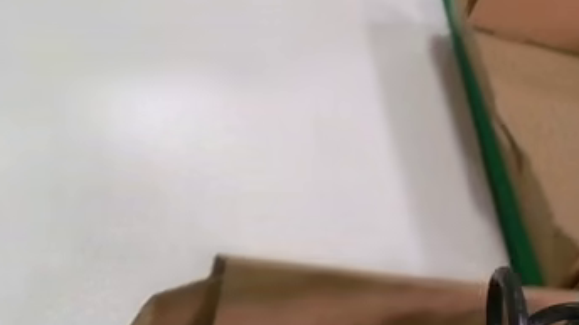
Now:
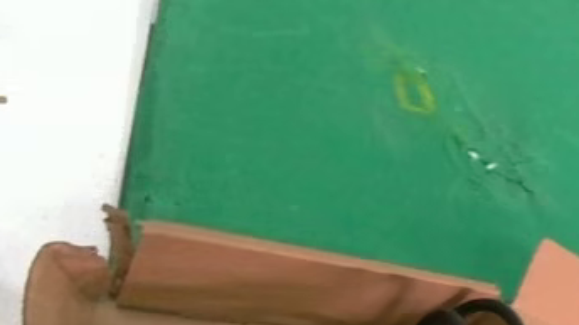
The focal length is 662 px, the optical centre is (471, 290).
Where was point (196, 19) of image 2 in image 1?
out of view
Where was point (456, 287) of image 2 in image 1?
out of view
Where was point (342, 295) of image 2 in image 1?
out of view
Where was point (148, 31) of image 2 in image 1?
out of view
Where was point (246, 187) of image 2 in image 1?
out of view
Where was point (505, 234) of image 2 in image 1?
out of view
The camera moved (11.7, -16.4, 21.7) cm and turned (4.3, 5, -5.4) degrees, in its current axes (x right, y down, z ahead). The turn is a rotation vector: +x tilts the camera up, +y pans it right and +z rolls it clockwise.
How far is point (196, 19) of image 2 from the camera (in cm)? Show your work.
In image 1: out of view, so can't triangulate
Depth ≈ 39.6 cm
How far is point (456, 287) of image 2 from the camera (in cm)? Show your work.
In image 1: out of view, so can't triangulate
Depth ≈ 32.7 cm
